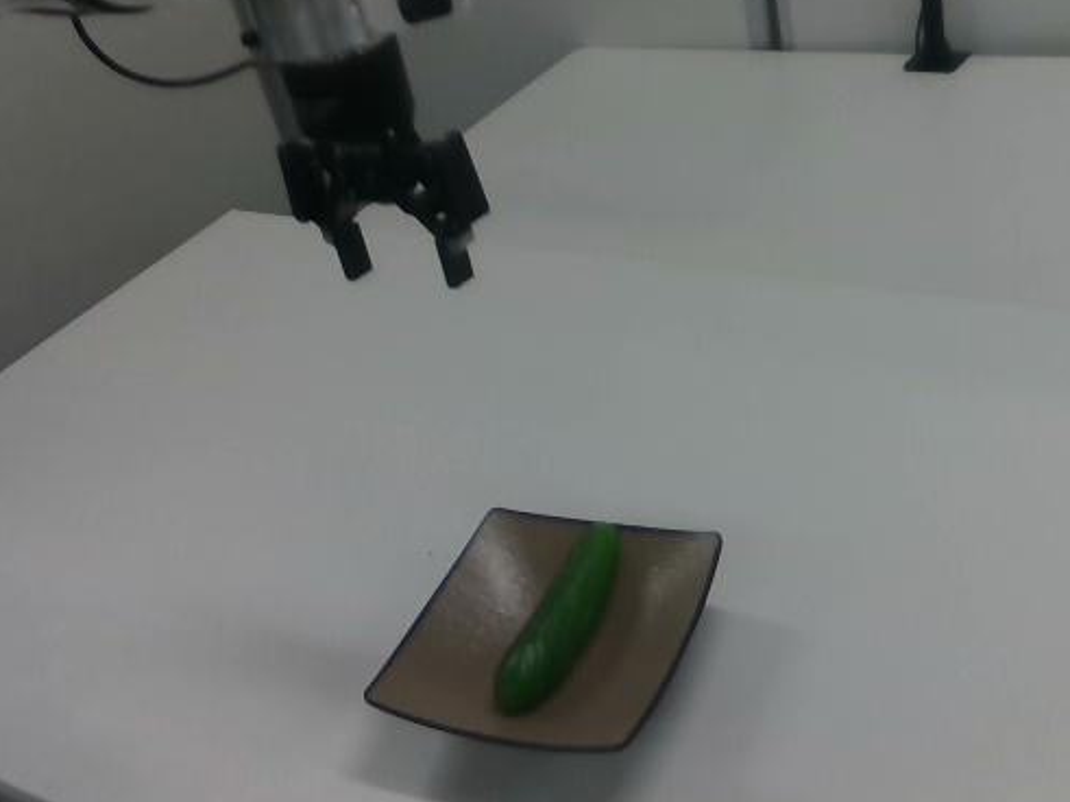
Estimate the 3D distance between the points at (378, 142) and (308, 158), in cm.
7.5
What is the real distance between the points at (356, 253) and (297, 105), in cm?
13.1
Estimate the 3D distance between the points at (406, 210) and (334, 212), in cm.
6.5
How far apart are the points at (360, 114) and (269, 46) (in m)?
0.066
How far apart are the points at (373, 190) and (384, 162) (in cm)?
2.6
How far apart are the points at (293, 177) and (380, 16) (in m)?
0.153
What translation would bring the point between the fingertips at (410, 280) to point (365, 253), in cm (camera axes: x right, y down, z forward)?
-3.6, -1.9, 2.3
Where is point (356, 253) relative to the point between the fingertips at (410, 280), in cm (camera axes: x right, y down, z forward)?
-4.1, -1.9, 1.5
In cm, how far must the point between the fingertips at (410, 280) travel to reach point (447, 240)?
6.2
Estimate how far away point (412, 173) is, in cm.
85.7
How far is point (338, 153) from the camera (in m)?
0.862
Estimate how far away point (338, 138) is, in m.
0.821
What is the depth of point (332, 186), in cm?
87.2
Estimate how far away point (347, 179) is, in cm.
86.3
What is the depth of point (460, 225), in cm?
83.8
